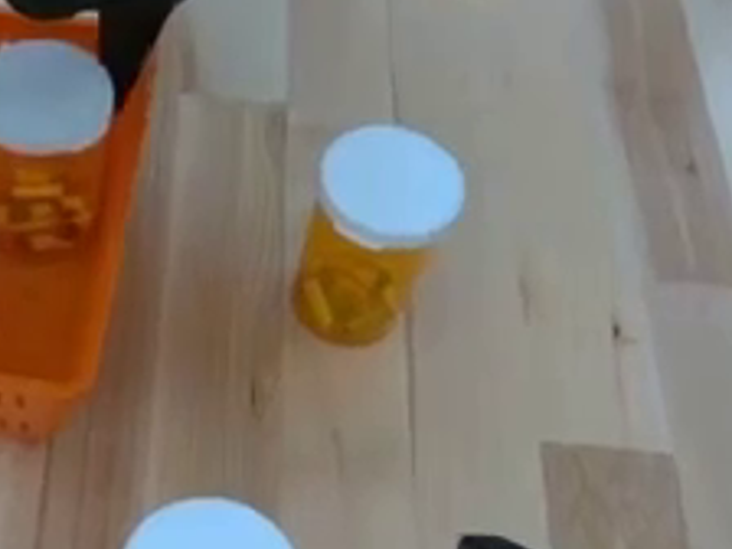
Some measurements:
The surface at x=351, y=544 has a depth from the camera of 34 centimeters.
Out of the surface at x=93, y=527 and the surface at x=684, y=331, closest to the camera is the surface at x=93, y=527.
The distance from the camera to the surface at x=116, y=377 comes out to 35 centimeters.
The depth of the surface at x=318, y=364 exceeds that of the surface at x=106, y=253 by 6 centimeters.
The depth of the surface at x=727, y=299 is 44 centimeters.
distance from the surface at x=106, y=253 to the surface at x=727, y=299 is roughly 24 centimeters
Measured point to point, the surface at x=318, y=364 and the surface at x=93, y=527 are 10 centimeters apart.
